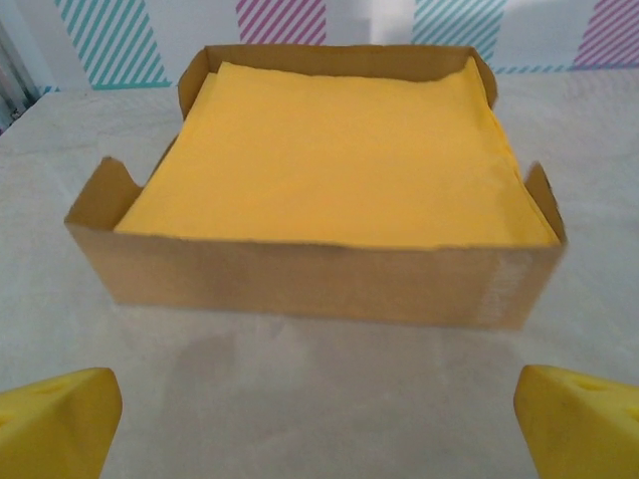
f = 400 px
> How do the spot at <424, 204> and the spot at <277, 127> compare, which is closer to the camera?
spot at <424, 204>
> Could you estimate how far the spot at <25, 365> is from the camera? [millimeters] No need to be exact. Just the number.
181
> Give me the depth of the spot at <408, 348>. [millimeters] No need to be exact. Just the number.
182
> From the camera's point of view, is the spot at <222, 146> or the spot at <338, 358> farther away?
spot at <222, 146>
> What's the straight distance from the spot at <424, 204> over to the spot at <25, 365>? [millimeters] No need to be exact. Just the number.
210
